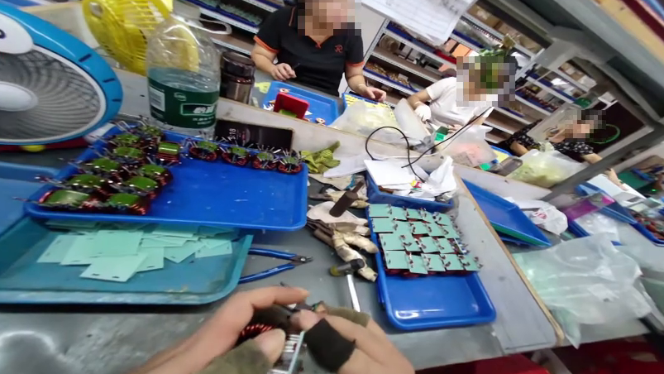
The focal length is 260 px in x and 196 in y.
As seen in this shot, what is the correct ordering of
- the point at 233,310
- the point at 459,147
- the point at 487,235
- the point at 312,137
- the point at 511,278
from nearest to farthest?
1. the point at 233,310
2. the point at 511,278
3. the point at 487,235
4. the point at 312,137
5. the point at 459,147

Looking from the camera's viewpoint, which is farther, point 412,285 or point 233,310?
point 412,285

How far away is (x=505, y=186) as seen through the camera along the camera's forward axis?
881 mm

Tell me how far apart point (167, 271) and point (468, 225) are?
602 mm

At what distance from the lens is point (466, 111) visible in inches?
54.77

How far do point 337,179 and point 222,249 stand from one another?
0.330 meters

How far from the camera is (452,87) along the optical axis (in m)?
1.304

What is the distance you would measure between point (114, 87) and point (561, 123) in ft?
3.307

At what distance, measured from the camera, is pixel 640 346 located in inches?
42.30

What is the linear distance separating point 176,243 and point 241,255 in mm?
97

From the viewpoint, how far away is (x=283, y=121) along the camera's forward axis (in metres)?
0.636

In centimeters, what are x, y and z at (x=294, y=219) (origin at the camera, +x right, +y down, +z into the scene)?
(-6.2, 7.7, 47.7)

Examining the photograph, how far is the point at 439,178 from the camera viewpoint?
27.68 inches

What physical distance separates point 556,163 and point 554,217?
0.984 feet

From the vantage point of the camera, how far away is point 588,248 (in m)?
0.596

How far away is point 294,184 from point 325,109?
60.9 cm

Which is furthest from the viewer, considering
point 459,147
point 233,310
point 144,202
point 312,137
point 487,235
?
point 459,147

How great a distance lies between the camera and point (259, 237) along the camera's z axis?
500 mm

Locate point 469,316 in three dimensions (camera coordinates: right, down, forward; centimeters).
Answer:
(27.2, 34.1, 48.0)

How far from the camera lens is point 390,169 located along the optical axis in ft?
2.214

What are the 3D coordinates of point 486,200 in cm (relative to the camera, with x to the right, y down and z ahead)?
(52.1, 6.0, 81.2)

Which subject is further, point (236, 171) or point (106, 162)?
point (236, 171)

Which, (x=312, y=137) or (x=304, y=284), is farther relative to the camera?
(x=312, y=137)
